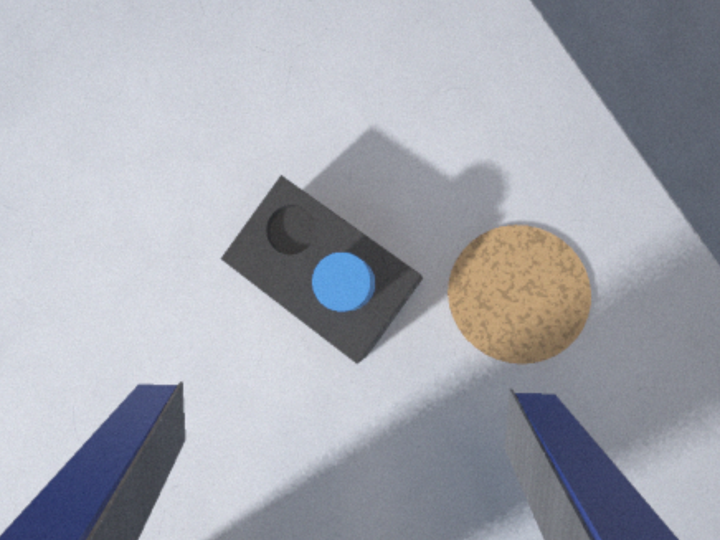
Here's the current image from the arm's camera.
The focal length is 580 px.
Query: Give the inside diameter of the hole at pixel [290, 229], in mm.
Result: 30 millimeters
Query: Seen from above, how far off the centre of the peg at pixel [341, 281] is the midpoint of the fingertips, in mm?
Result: 45 millimeters
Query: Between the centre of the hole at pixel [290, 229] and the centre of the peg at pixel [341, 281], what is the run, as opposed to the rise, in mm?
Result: 46 millimeters
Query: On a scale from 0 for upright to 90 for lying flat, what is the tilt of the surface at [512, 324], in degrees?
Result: 90 deg
